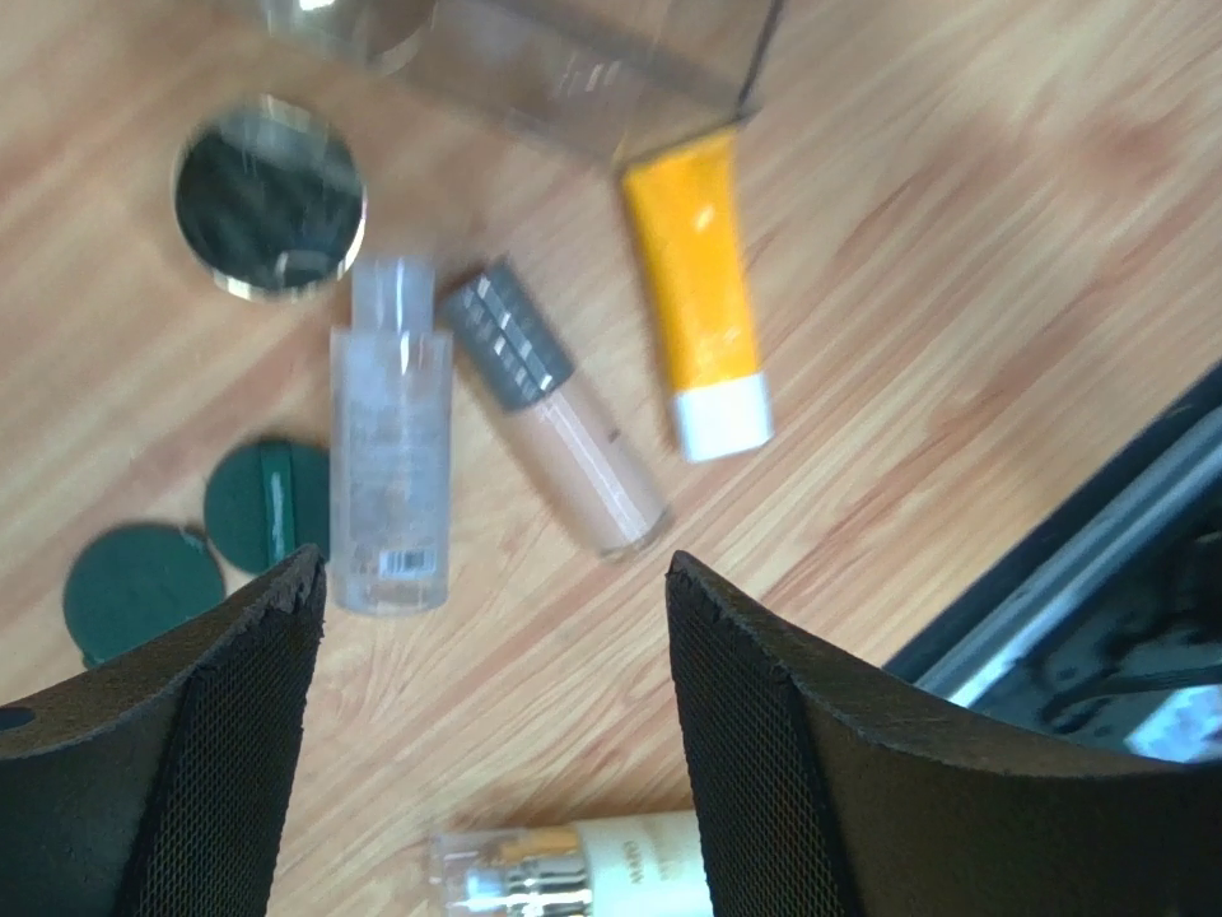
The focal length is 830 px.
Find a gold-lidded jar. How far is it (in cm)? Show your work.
Location: (270, 196)
Edge pixels: (225, 112), (313, 288)
Size in the image = sqrt((313 - 225)**2 + (288 - 112)**2) = 197 px
Physical size ~ 5.4 cm
Depth = focal length * physical size / size in the image = 830 * 5.4 / 197 = 22.8 cm
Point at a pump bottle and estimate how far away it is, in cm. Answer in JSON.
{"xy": [589, 870], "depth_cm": 31.4}
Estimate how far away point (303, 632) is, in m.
0.132
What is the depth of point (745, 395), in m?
0.310
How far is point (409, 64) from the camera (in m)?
0.284
